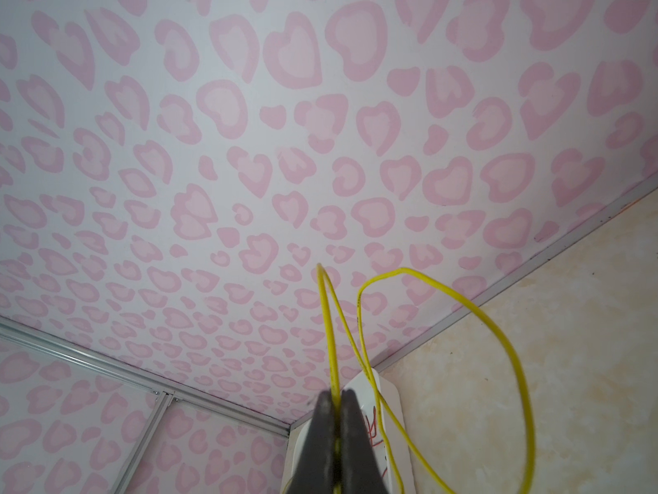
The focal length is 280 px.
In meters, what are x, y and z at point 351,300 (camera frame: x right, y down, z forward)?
(0.047, 0.103, 0.570)

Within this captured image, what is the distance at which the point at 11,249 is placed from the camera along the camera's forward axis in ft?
1.97

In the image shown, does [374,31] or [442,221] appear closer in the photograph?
[374,31]

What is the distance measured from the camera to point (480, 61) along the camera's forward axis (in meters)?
0.32

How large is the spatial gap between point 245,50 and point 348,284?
1.263ft

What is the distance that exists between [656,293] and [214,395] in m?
1.01

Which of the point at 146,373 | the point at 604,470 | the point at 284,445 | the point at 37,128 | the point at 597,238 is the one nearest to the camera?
the point at 604,470

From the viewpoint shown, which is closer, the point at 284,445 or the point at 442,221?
the point at 442,221

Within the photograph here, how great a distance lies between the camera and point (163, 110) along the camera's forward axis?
400mm

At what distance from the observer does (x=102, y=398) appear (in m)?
0.76

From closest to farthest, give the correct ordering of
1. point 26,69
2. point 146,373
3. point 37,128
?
point 26,69, point 37,128, point 146,373

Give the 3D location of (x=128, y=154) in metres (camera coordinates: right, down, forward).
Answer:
(-0.319, -0.137, 0.448)

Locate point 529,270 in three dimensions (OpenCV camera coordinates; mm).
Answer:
(329, 35, 443)

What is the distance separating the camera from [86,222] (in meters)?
0.54

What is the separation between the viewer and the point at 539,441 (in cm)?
32.3

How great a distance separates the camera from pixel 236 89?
1.215 ft

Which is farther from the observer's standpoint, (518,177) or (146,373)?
(146,373)

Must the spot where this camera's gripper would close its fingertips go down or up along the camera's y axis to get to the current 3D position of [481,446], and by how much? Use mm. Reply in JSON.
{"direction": "down", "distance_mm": 207}

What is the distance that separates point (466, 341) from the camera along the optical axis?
47.3cm

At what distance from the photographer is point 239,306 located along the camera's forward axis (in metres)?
0.62

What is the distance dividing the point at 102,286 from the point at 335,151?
0.62m

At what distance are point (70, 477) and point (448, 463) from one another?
2.758ft

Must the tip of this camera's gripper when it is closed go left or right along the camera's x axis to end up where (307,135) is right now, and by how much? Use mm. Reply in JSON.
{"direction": "left", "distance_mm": 30}

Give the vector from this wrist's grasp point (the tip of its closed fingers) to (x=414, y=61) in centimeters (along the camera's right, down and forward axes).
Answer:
(10.1, -25.5, 23.1)

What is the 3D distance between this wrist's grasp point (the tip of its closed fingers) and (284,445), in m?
1.03

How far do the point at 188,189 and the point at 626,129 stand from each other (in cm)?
62.2

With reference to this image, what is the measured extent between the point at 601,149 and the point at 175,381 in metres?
1.08
